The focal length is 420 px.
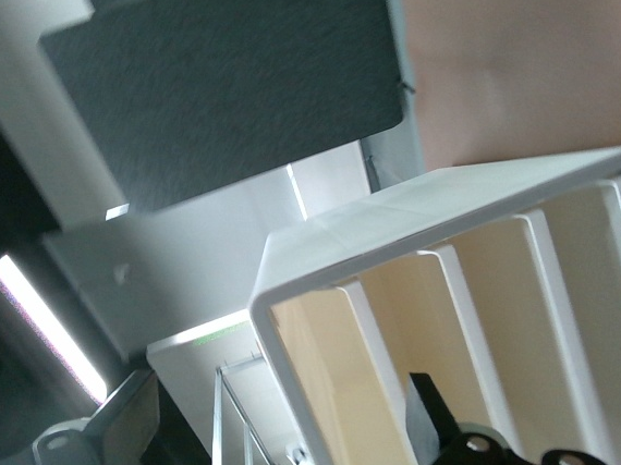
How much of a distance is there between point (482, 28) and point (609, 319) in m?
0.30

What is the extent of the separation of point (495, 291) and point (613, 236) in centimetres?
9.7

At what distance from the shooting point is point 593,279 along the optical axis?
1.060 ft

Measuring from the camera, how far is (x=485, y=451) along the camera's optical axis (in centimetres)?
10.1

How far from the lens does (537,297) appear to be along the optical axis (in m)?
0.32

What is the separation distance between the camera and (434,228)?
0.892 feet

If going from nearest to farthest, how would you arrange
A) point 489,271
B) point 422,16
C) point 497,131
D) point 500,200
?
point 500,200 < point 489,271 < point 497,131 < point 422,16

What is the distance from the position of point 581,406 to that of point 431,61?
17.26 inches

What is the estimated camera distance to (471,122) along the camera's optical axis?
0.52 meters

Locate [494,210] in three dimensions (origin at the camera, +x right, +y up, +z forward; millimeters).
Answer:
(119, 14, 274)

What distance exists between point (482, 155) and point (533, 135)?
0.370ft

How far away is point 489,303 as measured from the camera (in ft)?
1.04

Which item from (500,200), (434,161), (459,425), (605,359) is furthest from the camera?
(434,161)

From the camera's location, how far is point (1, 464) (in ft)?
0.33

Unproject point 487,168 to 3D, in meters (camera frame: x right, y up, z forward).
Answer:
(0.187, 0.068, 0.445)

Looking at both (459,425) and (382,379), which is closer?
(459,425)

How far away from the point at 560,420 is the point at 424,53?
1.540 ft

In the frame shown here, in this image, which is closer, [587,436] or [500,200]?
[500,200]

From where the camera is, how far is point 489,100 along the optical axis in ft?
1.52

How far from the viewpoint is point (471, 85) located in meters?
0.49

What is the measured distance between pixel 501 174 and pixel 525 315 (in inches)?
4.84

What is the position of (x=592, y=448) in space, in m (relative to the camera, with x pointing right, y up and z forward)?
(0.221, -0.169, 0.328)

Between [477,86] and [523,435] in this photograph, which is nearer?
[523,435]
